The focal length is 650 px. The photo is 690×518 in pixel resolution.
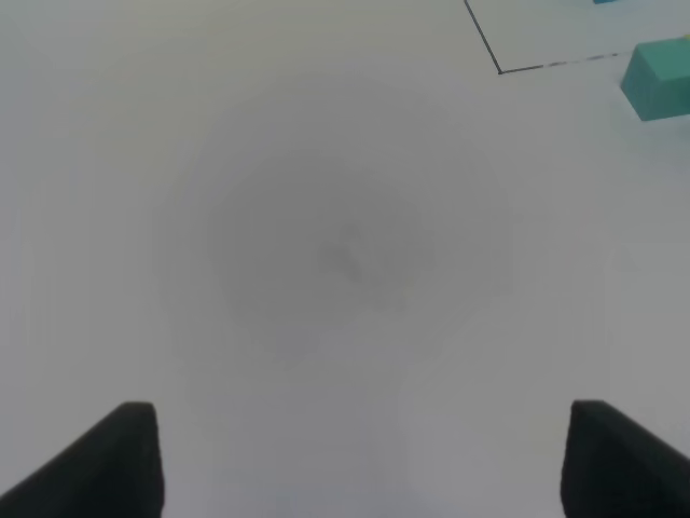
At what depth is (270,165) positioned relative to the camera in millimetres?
474

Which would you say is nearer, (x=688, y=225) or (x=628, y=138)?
(x=688, y=225)

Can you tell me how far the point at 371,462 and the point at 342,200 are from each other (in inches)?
7.15

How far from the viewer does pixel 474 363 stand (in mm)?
378

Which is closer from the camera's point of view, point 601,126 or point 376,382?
point 376,382

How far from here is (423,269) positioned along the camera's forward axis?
41.6cm

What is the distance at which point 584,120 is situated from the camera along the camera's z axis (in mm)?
483

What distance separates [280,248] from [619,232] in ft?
0.718

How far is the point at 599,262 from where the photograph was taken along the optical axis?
0.412 m

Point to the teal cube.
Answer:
(659, 78)

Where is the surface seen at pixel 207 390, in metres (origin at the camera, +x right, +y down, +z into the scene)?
(-0.078, 0.077, 0.376)

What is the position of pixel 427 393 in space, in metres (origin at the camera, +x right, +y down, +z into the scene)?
(0.047, 0.077, 0.369)

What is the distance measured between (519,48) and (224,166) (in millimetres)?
257

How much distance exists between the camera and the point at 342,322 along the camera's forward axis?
1.304ft

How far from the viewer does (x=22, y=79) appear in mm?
543

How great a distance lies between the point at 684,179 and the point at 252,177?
29.5cm

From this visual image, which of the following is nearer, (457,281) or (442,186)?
(457,281)

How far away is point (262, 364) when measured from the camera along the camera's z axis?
0.384 meters
